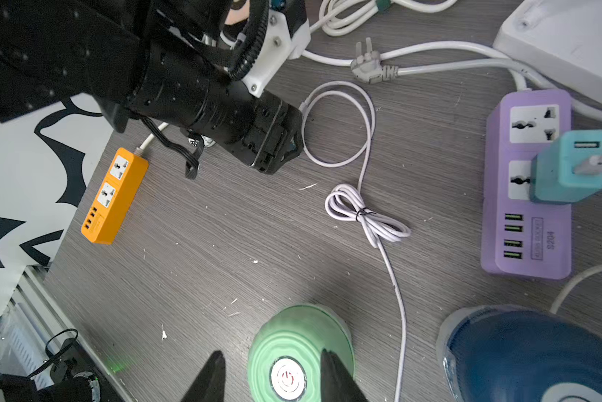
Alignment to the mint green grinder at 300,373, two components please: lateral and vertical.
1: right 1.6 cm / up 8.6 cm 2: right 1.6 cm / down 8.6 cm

2

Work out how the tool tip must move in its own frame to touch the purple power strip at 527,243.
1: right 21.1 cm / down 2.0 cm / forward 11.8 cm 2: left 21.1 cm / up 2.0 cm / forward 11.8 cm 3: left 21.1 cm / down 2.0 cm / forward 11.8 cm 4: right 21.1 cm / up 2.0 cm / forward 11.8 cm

1

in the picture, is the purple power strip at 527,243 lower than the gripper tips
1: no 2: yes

1

